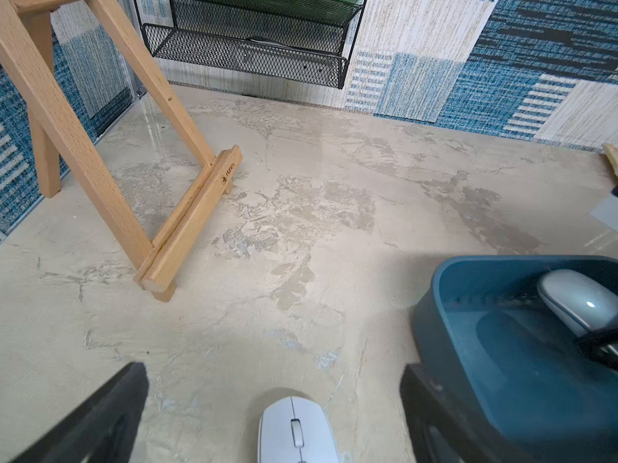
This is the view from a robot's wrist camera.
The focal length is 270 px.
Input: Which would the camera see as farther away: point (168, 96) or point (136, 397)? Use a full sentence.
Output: Comparing how far point (168, 96) and point (136, 397) are from the camera, the farther is point (168, 96).
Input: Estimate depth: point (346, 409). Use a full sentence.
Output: The distance between the lens and point (346, 409) is 227 mm.
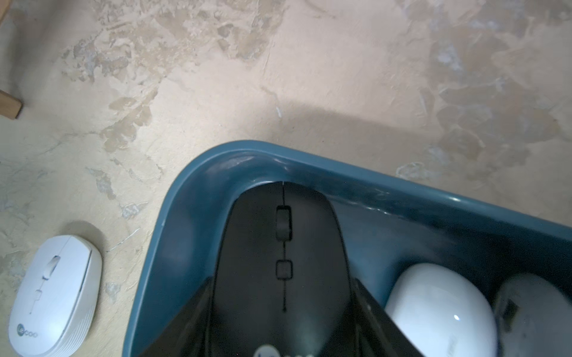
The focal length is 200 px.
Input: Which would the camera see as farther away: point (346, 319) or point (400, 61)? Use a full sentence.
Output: Comparing how far point (346, 319) and point (400, 61) are from the camera, the farther is point (400, 61).
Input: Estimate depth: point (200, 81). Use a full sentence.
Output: The distance between the lens and point (200, 81) is 189 mm.
